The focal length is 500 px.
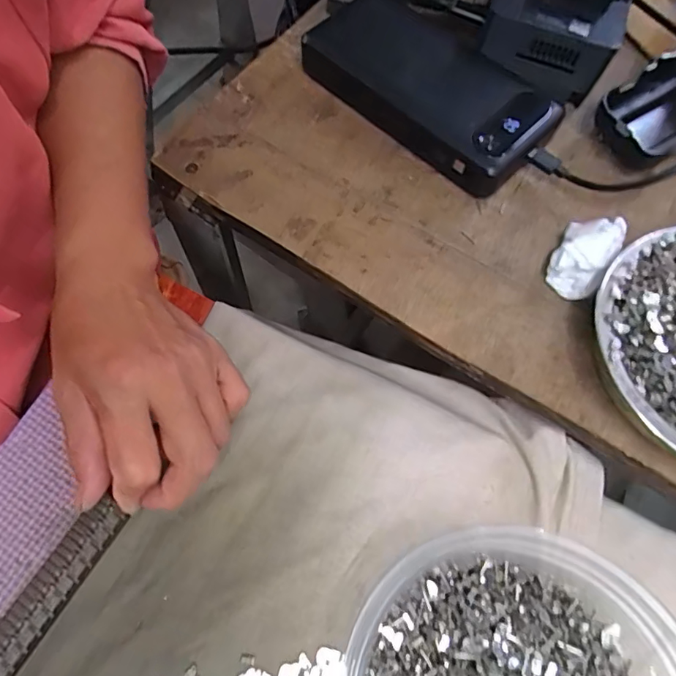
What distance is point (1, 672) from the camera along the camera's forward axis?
0.21 meters

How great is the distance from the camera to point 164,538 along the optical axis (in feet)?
0.78

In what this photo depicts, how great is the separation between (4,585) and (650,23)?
1.499 ft

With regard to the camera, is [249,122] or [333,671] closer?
[333,671]

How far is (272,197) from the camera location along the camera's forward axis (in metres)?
0.29

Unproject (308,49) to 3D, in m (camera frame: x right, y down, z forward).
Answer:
(-0.019, -0.184, 0.313)

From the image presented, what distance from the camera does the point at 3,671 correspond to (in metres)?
0.21

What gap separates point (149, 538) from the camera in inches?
9.37

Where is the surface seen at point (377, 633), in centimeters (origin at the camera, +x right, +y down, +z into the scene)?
(1.6, 12.4, 21.6)

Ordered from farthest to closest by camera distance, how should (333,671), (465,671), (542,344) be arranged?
(542,344), (333,671), (465,671)

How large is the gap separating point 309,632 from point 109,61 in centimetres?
32.0

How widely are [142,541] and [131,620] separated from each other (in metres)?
0.03

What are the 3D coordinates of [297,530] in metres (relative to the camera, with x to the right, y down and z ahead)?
(-0.020, 0.092, 0.244)

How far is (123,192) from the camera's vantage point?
0.27m

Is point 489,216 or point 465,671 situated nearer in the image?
point 465,671

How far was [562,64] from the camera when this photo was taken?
0.939ft

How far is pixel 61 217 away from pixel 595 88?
1.004ft

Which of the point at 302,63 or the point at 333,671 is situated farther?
the point at 302,63

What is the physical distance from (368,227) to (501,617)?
0.639ft

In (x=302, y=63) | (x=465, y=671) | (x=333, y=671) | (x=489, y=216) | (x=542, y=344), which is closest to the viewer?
(x=465, y=671)

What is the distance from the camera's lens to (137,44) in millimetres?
298

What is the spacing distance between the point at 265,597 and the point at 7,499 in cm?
13.8

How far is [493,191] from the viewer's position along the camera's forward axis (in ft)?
0.93
